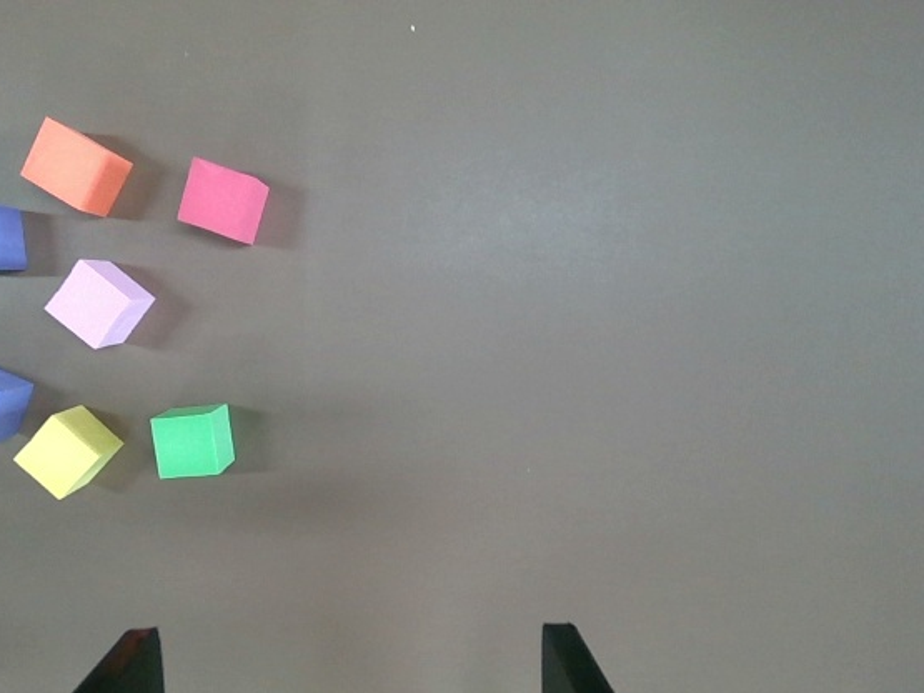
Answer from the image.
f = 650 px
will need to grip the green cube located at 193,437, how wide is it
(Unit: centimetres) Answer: Something like 7.6 centimetres.
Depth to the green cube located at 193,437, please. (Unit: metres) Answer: About 0.622 metres.
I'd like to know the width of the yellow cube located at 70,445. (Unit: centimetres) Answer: I'd estimate 8.1 centimetres.
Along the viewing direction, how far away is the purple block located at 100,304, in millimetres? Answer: 600 millimetres or so.
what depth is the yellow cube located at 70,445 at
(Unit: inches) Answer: Its depth is about 24.6 inches.
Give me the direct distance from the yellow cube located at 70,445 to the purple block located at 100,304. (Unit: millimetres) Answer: About 143 millimetres.
